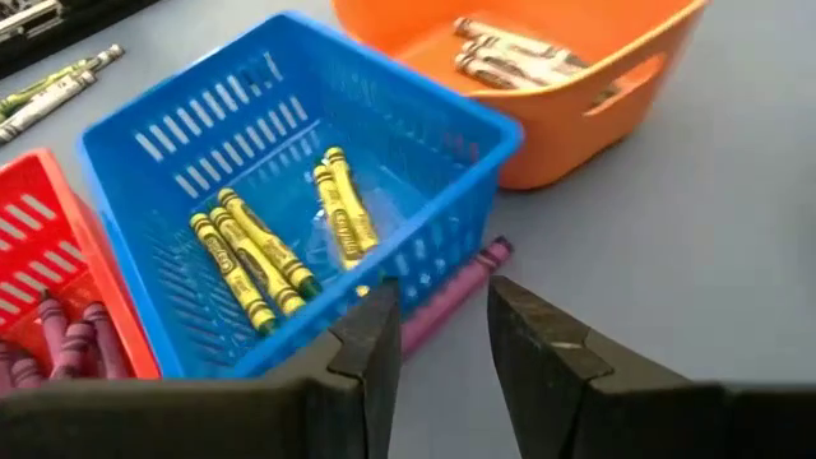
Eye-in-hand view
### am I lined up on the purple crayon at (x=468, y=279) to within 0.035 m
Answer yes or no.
Yes

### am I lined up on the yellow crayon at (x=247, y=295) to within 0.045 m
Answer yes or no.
No

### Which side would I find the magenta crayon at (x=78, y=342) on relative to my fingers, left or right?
Left

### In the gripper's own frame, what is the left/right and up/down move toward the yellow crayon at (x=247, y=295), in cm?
7 cm left / 3 cm down

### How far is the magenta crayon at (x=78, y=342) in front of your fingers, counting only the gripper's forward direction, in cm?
5 cm

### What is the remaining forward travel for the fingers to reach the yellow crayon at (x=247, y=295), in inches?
2 in

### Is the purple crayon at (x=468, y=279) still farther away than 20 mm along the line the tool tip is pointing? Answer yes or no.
Yes

